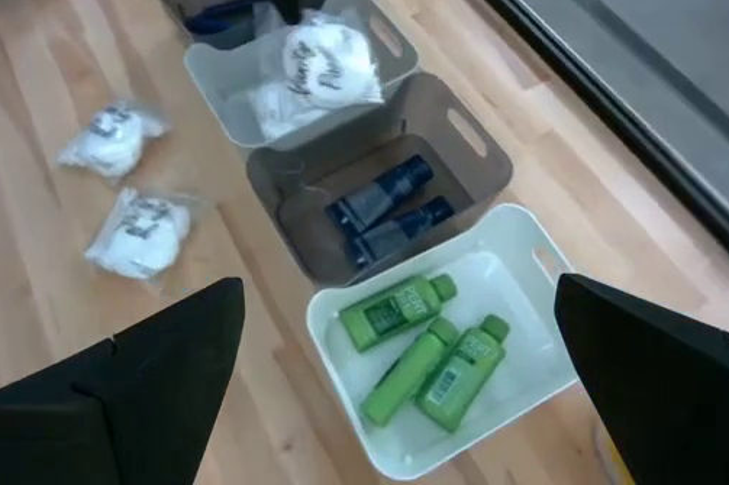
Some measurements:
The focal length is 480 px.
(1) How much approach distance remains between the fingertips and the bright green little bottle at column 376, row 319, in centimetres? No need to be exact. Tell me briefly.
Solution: Around 24 cm to go.
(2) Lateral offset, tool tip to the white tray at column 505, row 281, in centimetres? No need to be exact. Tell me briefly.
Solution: 12 cm to the right or so.
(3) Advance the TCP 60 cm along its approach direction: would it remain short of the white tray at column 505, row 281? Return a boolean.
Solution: false
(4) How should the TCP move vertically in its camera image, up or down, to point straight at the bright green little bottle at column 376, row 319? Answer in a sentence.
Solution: Shift down, then it points at the bright green little bottle at column 376, row 319.
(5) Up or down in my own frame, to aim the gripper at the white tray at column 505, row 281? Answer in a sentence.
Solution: To aim directly at the white tray at column 505, row 281, the end effector must shift, in its own frame, down.
